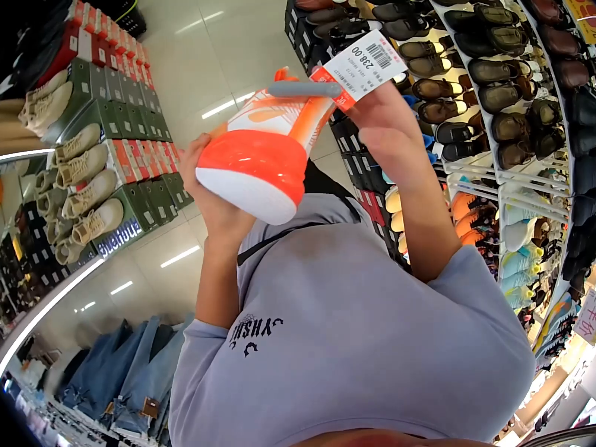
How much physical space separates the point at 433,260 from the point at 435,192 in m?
0.12

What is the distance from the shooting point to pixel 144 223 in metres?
0.73

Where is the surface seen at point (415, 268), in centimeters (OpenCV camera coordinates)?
(17.6, 7.0, 31.1)

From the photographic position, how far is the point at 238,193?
0.545 feet

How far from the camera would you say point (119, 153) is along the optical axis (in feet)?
2.21

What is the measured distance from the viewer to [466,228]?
96.4 centimetres

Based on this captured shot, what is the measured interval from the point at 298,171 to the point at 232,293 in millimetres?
224

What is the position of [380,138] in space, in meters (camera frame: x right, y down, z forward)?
(0.064, -0.067, 0.163)

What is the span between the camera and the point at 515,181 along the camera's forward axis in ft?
1.94

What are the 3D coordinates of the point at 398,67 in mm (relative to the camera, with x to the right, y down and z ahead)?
(81, -130, 144)

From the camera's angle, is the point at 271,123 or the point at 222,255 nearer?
the point at 271,123

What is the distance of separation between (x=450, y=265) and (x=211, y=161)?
32.2cm

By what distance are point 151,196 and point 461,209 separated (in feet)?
4.77

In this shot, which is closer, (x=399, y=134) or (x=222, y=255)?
(x=399, y=134)

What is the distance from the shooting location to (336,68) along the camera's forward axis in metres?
0.16

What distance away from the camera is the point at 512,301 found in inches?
28.93

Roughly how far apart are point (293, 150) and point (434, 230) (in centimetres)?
21.1

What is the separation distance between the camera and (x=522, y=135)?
18.47 inches

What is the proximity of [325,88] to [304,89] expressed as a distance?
1.7cm

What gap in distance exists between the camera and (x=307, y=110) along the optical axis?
0.17 meters
